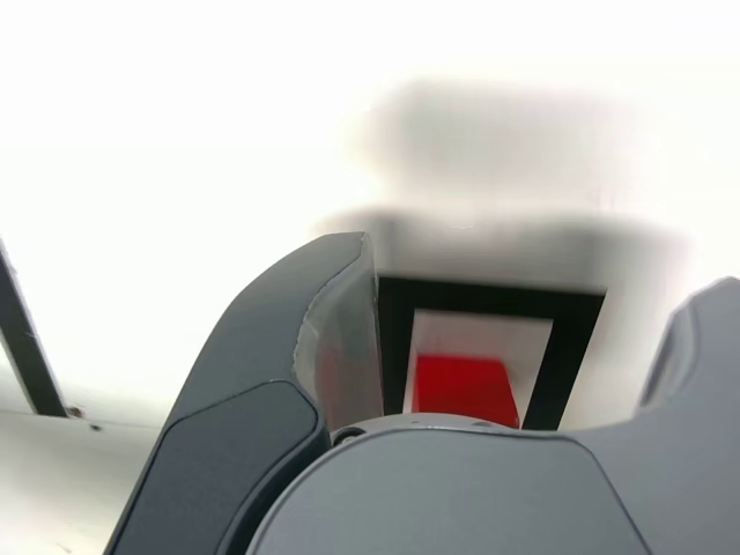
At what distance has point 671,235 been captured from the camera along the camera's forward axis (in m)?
0.175

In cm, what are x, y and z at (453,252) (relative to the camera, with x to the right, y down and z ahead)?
(3.6, -1.1, 18.6)

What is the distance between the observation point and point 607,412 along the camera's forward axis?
22.1 centimetres

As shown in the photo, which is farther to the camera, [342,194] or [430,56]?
[342,194]

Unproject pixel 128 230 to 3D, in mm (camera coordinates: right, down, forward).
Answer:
(-102, -20, 193)

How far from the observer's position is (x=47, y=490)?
0.949 ft

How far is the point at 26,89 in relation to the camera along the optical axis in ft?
0.550

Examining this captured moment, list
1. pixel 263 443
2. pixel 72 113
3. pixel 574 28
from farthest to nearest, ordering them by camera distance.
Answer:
pixel 72 113
pixel 574 28
pixel 263 443

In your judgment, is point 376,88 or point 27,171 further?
point 27,171

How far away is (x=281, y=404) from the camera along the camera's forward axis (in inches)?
2.81

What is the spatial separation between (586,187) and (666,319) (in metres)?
0.074

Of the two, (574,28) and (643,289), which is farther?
(643,289)

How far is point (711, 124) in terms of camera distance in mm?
155

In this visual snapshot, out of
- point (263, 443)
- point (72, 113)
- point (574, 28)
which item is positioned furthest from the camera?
point (72, 113)

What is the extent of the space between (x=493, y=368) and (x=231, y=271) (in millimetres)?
125

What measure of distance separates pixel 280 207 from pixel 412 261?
59 millimetres

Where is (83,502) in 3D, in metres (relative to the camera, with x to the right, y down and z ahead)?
(-0.185, 0.147, 0.293)

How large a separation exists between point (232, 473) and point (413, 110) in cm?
13.6

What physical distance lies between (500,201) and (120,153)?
15.0 cm

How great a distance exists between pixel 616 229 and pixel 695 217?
1.12 inches

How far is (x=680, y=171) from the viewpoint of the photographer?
164 mm

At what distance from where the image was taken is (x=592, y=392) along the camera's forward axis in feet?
0.706

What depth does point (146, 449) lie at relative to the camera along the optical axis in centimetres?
26.2
